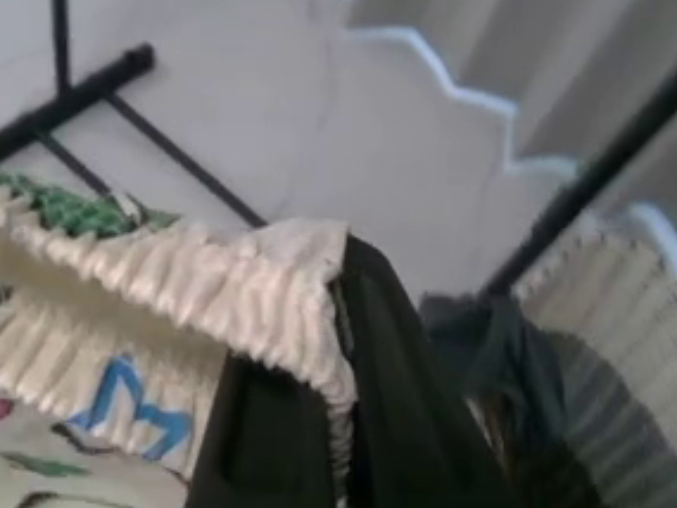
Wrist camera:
What's the distance to the surface at <374, 70> from the camera position? Tell me briefly. 1.50 m from the camera.
What's the range from the camera to the surface at <471, 119>? Tell me briefly. Depth: 1.50 m.
Q: distance between the surface at <374, 70> and the surface at <136, 174>? Tell me briefly. ~0.53 m
How far back from the lens is the surface at <136, 174>? Tell me briefly. Around 1.23 m.
Tell me if the surface at <378, 27> is farther away than the surface at <637, 86>. Yes.
depth of the surface at <481, 321>
Answer in a sentence. The depth is 0.62 m.
In this picture, how far from the camera is the surface at <585, 350>? Answer in a sentence. It's about 0.92 m away.
